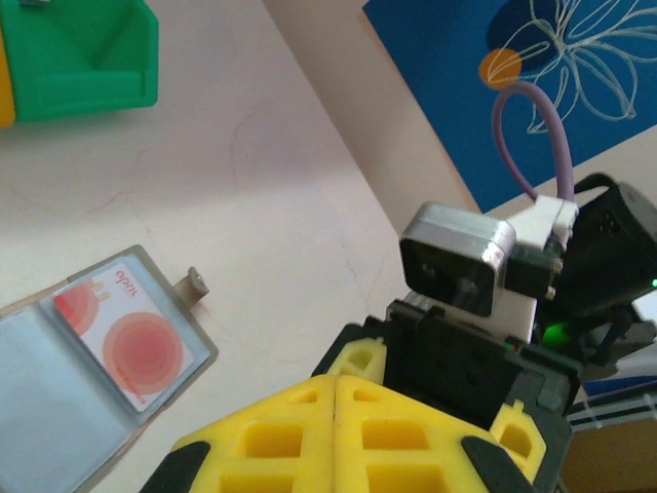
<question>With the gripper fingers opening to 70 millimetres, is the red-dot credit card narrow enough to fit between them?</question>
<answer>Yep.</answer>
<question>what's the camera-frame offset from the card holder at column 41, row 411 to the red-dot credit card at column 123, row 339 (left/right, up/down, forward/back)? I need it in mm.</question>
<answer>Right: 20 millimetres, up: 27 millimetres, forward: 45 millimetres.</answer>
